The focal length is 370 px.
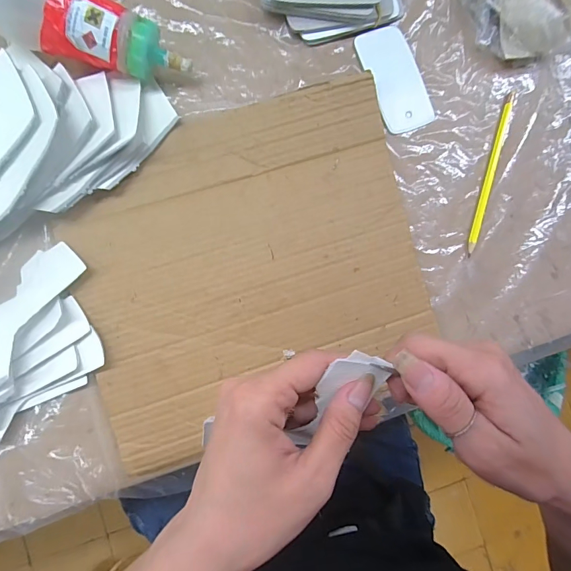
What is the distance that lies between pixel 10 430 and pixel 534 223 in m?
0.513

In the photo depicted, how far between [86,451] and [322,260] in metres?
0.263

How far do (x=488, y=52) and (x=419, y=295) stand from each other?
25.7 centimetres

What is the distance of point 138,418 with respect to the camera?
0.322 m

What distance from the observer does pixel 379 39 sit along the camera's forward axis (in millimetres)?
365

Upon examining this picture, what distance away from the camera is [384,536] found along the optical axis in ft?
1.144

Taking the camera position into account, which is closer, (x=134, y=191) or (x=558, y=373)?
(x=134, y=191)

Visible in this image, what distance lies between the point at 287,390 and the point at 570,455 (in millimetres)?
149

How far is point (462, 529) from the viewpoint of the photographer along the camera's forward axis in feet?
3.766

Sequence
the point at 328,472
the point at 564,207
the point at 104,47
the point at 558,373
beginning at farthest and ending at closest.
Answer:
the point at 558,373 → the point at 564,207 → the point at 104,47 → the point at 328,472

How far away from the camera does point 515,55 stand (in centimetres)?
37.2

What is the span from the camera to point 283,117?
0.344 m

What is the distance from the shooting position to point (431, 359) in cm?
20.0

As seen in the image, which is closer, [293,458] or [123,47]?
[293,458]

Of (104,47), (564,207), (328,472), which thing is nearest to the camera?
(328,472)

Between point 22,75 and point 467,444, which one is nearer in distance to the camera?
point 467,444

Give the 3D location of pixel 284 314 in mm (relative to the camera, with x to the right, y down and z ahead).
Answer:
(-1, 27, 341)

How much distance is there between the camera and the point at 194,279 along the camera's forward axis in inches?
13.18

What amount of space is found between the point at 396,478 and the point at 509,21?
1.520 ft

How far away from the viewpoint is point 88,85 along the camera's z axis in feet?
1.060

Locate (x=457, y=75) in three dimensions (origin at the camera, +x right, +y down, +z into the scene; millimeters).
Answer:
(172, -210, 375)

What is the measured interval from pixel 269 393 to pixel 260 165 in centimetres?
23.5

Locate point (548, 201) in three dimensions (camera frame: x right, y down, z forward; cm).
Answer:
(26.6, -8.5, 37.8)
